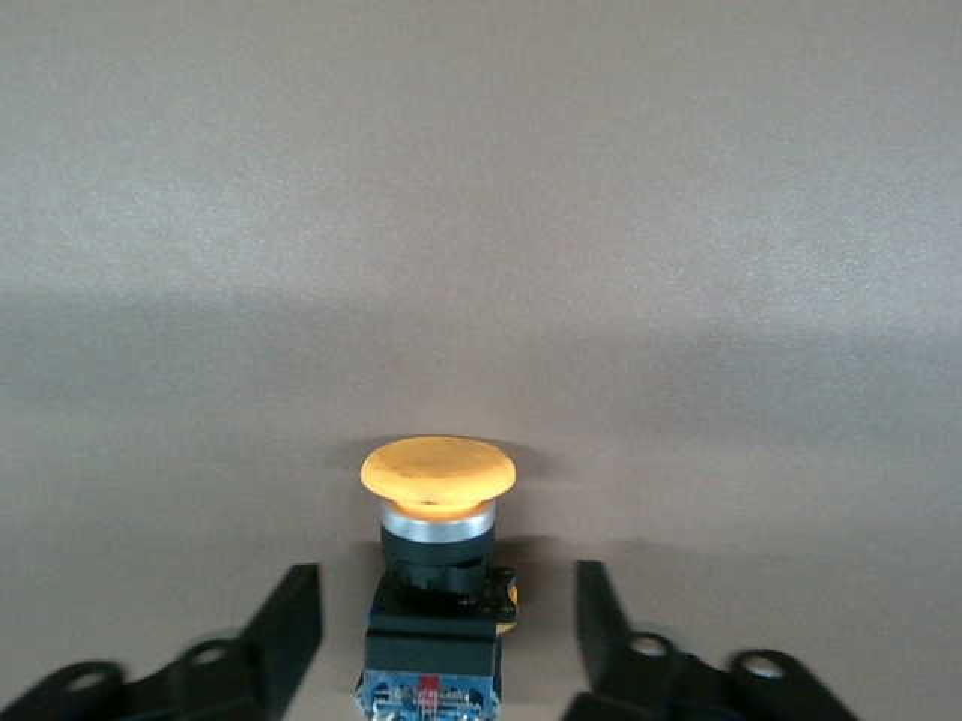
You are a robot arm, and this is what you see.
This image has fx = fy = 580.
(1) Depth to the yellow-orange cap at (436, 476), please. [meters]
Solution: 0.144
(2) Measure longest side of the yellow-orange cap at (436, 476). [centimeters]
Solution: 3.9
